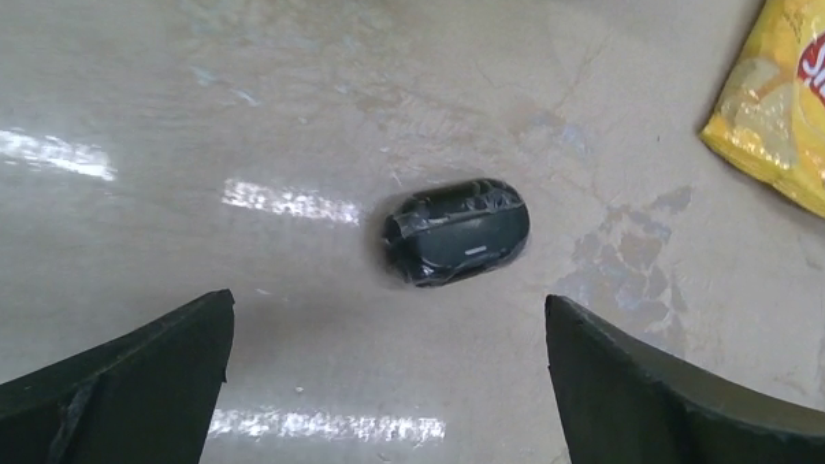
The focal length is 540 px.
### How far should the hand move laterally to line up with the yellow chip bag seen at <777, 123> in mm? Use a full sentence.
The lateral offset of the yellow chip bag seen at <777, 123> from the gripper fingertips is 215 mm right.

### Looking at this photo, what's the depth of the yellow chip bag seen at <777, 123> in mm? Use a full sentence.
By my estimate, the yellow chip bag seen at <777, 123> is 301 mm from the camera.

